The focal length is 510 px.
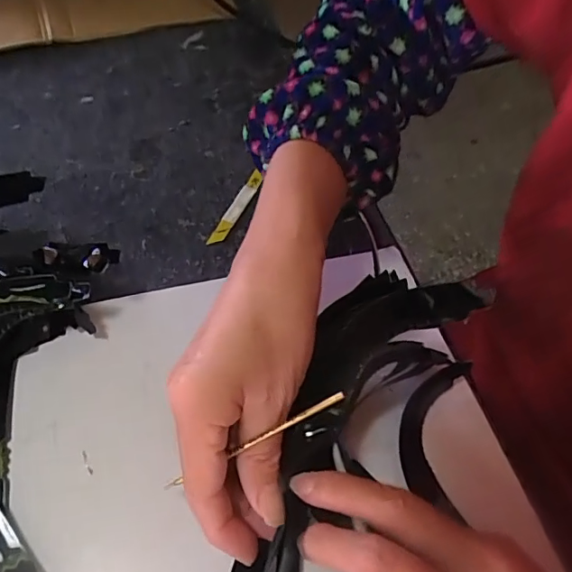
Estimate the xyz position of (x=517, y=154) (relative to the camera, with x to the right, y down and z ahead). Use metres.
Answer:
(0.650, -0.366, 1.569)

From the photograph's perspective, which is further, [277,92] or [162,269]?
[162,269]

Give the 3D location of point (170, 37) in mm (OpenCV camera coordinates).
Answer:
(-112, -232, 490)

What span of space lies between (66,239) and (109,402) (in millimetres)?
132

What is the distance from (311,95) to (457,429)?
0.206m

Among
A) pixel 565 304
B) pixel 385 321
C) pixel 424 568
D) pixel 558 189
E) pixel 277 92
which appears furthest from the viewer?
pixel 565 304

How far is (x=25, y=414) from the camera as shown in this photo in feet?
0.882

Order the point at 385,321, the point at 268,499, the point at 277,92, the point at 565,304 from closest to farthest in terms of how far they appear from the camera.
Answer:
1. the point at 268,499
2. the point at 385,321
3. the point at 277,92
4. the point at 565,304

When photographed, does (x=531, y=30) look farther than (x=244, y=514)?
Yes

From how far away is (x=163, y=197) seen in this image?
37.3 centimetres

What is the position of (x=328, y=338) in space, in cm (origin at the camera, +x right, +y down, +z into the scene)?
(1.9, 2.6, 24.4)

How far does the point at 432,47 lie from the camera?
0.319m

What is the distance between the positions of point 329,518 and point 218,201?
9.37 inches

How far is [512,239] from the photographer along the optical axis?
14.74 inches

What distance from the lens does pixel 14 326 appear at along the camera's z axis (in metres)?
0.275

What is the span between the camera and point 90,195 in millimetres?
372

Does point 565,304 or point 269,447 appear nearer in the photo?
point 269,447

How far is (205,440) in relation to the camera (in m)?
0.198

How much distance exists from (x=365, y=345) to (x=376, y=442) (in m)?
0.063

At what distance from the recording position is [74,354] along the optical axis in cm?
29.4

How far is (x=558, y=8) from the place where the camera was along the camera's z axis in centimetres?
27.2

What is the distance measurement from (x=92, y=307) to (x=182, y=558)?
0.160 metres

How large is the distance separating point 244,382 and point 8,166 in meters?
0.295
